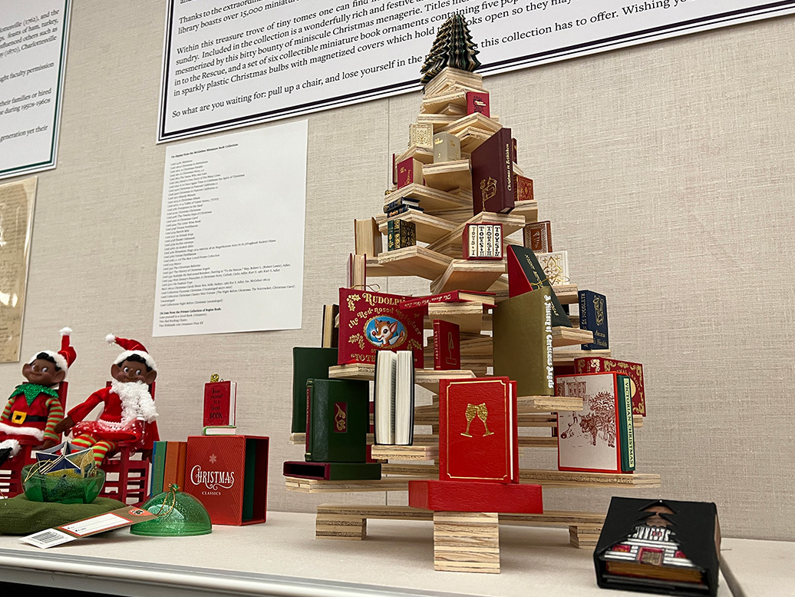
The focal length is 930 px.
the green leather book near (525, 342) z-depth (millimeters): 698
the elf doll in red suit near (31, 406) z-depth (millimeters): 966
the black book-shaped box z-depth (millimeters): 579
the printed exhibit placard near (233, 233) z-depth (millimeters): 1146
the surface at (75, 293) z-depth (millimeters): 1246
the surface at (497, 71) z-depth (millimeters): 1030
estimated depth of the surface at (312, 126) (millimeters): 1128
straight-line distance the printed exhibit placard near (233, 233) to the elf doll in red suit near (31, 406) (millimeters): 327
